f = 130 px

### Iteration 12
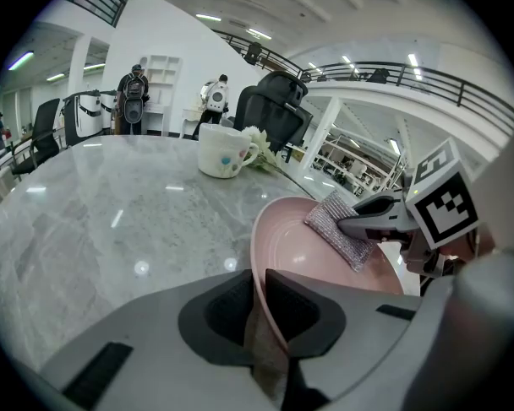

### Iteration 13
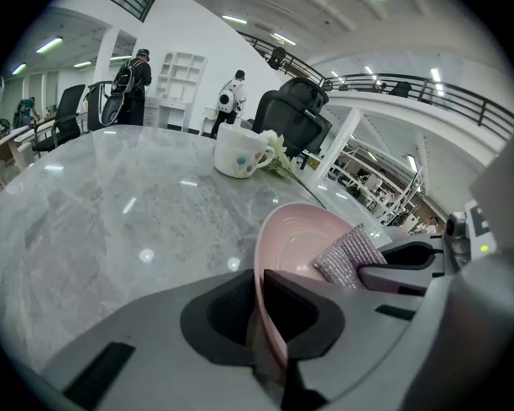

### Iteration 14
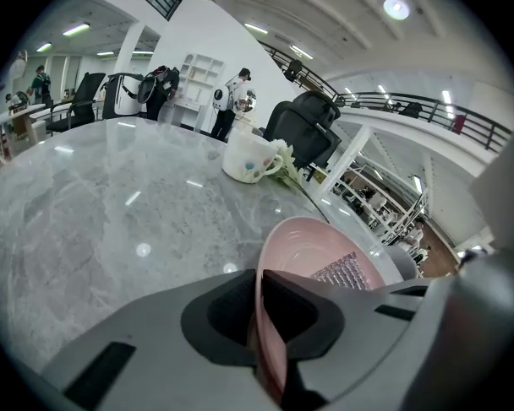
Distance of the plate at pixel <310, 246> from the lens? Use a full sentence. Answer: The distance from the camera to the plate at pixel <310, 246> is 174 mm.
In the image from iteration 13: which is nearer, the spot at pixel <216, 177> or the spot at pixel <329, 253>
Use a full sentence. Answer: Of the spot at pixel <216, 177> and the spot at pixel <329, 253>, the shallower in depth is the spot at pixel <329, 253>.
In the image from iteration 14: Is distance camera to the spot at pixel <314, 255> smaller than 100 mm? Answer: No.
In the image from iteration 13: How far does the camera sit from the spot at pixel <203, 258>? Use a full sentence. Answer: The range from the camera to the spot at pixel <203, 258> is 112 mm.
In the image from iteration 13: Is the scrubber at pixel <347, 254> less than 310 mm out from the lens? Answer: Yes.
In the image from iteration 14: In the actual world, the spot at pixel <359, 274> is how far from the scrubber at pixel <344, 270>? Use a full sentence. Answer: Going straight from the spot at pixel <359, 274> to the scrubber at pixel <344, 270> covers 19 mm.
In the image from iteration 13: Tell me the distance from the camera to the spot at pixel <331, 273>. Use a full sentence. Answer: The camera depth at the spot at pixel <331, 273> is 140 mm.
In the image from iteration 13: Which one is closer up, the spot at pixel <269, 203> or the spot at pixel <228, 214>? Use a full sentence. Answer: In the comparison between the spot at pixel <269, 203> and the spot at pixel <228, 214>, the closer to the camera is the spot at pixel <228, 214>.
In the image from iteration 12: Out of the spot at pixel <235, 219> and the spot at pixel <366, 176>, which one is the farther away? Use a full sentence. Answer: Checking the spot at pixel <235, 219> against the spot at pixel <366, 176>, the farther from the camera turns out to be the spot at pixel <366, 176>.
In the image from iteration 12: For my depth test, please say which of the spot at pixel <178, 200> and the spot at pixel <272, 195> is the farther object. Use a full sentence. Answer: Between the spot at pixel <178, 200> and the spot at pixel <272, 195>, the greater distance from the camera belongs to the spot at pixel <272, 195>.
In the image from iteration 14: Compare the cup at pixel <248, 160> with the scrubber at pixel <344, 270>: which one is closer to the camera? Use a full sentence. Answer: In the depth comparison of the cup at pixel <248, 160> and the scrubber at pixel <344, 270>, the closer one is the scrubber.
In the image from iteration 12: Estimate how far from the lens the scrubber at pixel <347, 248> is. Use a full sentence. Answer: Looking through the camera, the scrubber at pixel <347, 248> is about 175 mm away.
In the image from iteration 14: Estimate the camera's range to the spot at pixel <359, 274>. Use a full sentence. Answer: The spot at pixel <359, 274> has a depth from the camera of 105 mm.
